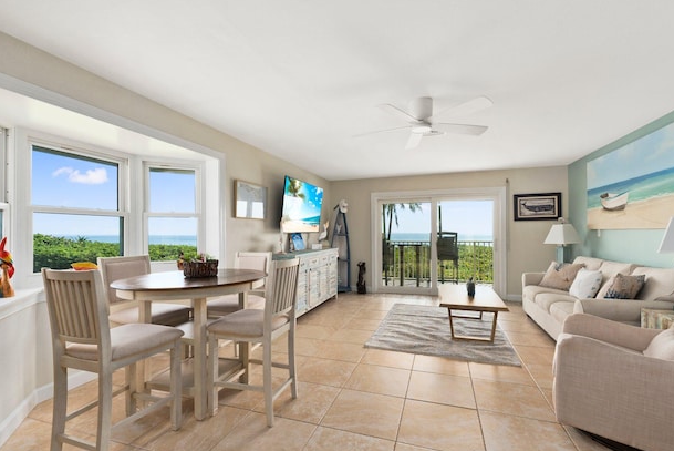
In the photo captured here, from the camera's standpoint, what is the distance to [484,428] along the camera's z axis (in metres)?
1.83

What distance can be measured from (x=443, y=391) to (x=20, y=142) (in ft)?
11.9

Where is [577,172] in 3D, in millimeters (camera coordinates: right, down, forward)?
(3598, -793, 4640)

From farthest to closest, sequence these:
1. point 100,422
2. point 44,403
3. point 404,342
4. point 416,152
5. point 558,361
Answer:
point 416,152
point 404,342
point 44,403
point 558,361
point 100,422

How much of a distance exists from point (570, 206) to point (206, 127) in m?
5.34

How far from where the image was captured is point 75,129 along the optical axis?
2456mm

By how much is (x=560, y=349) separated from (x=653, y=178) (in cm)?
250

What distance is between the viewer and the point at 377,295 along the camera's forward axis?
5.80 m

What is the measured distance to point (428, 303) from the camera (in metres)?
5.08

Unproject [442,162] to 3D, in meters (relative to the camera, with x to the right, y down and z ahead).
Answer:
(1.62, -0.97, 4.82)

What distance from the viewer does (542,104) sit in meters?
2.66

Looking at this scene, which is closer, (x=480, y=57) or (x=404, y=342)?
(x=480, y=57)

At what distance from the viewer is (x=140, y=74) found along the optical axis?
87.9 inches

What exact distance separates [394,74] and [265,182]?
2.56 m

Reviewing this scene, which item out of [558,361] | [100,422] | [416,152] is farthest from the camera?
[416,152]

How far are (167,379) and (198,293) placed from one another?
776 millimetres

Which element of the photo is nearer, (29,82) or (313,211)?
(29,82)

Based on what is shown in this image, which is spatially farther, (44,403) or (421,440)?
(44,403)

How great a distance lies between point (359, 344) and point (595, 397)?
2.02 metres

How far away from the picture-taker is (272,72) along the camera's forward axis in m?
2.18

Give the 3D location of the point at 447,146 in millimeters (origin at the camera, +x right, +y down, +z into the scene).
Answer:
(1418, -1003, 3999)

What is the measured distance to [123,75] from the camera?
225 centimetres

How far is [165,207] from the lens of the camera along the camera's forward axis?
11.2 ft
